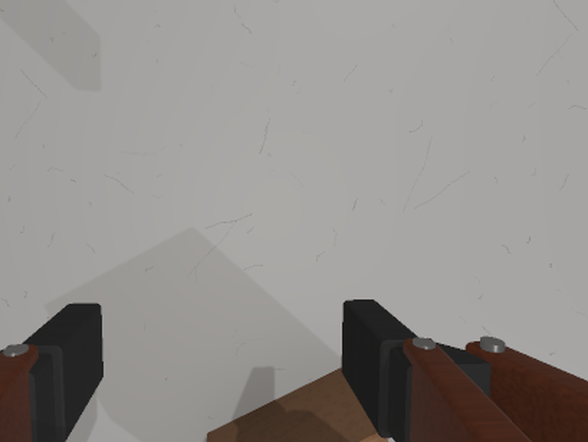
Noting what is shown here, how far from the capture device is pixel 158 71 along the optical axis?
0.16m

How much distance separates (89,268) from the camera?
0.17 m

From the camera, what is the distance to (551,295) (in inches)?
7.98

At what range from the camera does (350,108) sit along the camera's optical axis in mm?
178

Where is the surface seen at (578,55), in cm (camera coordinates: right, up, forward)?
(12.3, 7.4, 18.8)

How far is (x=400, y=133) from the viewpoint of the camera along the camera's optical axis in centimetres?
18.2

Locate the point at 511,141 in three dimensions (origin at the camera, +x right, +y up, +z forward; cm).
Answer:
(9.5, 3.7, 19.0)

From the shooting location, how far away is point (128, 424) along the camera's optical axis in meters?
0.18

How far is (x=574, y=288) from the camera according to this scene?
0.20m

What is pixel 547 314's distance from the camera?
204 millimetres

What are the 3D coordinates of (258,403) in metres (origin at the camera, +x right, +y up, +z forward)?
(-0.020, -0.089, 0.192)

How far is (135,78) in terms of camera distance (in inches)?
6.38
